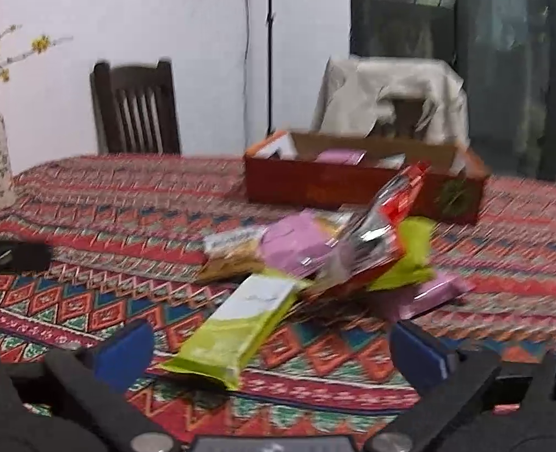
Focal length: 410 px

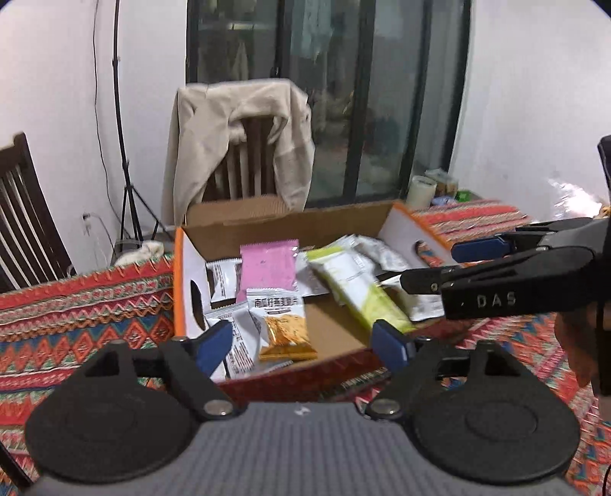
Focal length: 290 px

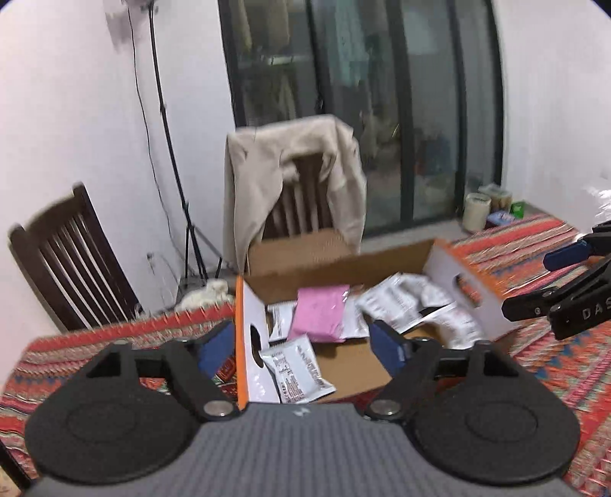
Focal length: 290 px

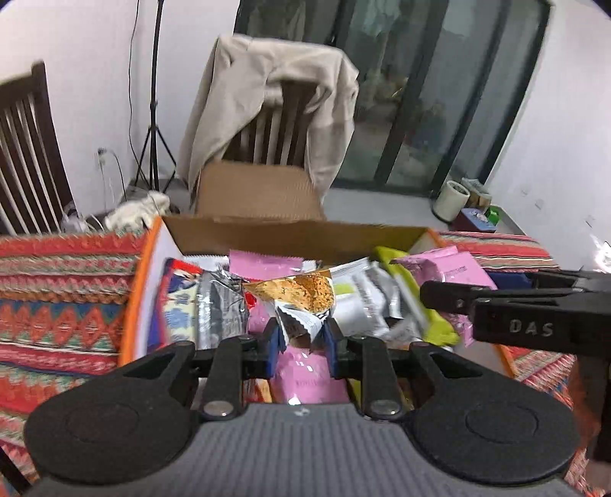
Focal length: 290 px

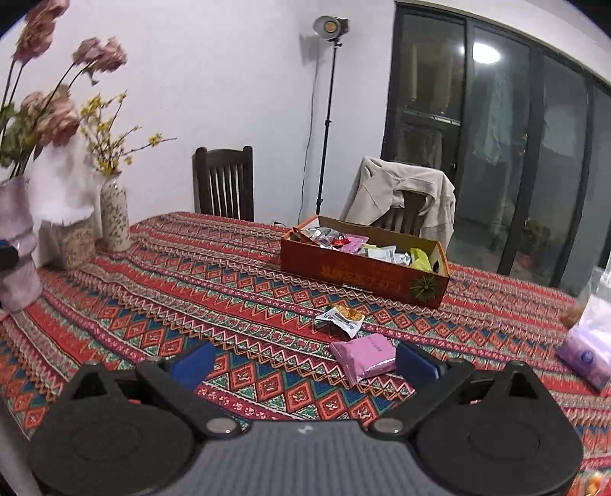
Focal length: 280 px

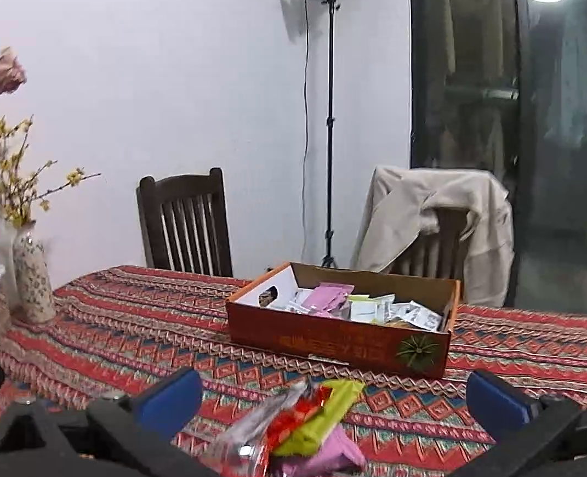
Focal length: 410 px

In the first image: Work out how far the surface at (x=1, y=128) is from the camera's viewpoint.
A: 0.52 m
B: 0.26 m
A
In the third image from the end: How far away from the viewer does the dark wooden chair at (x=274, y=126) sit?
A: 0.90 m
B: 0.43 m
A
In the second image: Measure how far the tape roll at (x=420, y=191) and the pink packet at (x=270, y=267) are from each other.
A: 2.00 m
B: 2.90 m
A
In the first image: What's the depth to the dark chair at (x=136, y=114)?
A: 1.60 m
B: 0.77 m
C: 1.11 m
C
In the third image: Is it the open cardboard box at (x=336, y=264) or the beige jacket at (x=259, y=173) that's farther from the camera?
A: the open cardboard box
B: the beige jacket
B
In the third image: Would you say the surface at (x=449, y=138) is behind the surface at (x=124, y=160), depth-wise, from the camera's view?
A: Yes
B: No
A
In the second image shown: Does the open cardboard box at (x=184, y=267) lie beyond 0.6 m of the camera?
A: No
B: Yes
A
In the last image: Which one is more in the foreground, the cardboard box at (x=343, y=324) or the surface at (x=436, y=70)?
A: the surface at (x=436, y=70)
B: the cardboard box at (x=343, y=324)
B
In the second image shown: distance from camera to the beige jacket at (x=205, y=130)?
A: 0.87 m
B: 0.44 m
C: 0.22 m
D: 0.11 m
A
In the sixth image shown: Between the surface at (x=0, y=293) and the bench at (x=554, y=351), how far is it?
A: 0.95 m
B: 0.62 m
A
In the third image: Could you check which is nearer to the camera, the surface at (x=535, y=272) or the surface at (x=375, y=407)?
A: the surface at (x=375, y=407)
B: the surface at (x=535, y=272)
A
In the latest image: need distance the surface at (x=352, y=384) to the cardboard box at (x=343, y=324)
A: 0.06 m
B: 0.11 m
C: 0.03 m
B
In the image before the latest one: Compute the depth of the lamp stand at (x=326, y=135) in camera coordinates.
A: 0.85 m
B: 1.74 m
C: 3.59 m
B
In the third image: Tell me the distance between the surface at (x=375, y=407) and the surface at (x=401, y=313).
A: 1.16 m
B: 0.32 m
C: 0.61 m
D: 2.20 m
B
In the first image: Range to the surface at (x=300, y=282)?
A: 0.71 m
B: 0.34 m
B
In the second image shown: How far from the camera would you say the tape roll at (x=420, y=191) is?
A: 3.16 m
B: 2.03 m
B
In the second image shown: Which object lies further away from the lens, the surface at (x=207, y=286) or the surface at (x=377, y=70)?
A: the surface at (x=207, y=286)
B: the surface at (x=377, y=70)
B
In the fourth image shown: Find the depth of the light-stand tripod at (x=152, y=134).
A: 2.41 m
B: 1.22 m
B
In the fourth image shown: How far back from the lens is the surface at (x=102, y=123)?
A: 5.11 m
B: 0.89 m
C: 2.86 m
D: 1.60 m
B
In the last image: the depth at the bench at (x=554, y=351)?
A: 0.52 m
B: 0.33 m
A
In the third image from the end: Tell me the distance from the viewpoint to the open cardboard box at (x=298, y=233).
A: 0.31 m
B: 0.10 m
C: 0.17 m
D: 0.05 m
A
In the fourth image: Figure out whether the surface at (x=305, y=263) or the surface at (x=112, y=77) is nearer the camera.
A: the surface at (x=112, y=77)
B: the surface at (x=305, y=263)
B
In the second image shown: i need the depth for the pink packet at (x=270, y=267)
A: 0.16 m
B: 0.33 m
B
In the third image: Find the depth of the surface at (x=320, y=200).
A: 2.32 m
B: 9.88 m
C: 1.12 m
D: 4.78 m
C
